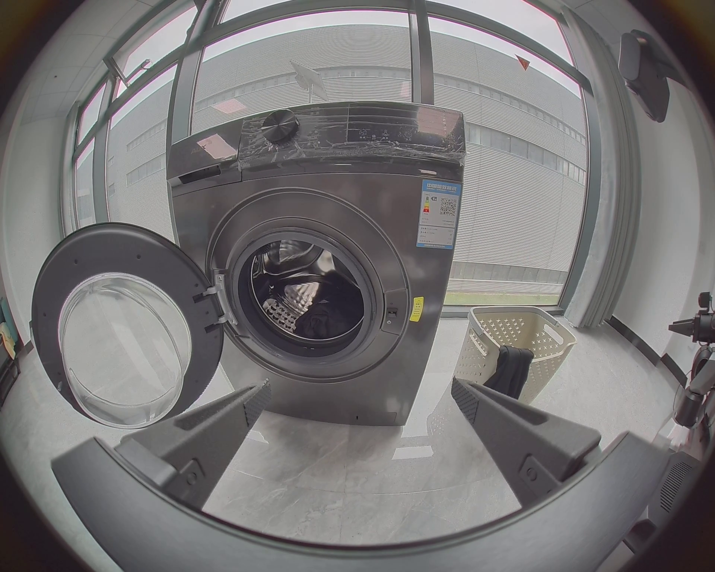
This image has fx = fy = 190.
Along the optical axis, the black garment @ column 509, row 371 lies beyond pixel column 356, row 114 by 14.8 cm.
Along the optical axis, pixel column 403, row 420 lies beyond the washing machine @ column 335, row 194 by 24.9 cm.
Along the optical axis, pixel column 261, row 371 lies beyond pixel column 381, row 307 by 10.4 cm.
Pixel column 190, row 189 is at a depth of 29.1 cm.
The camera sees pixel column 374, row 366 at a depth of 43.8 cm.
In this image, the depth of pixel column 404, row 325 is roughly 38.3 cm.
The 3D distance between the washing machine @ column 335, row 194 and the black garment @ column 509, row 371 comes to 56.4 cm.
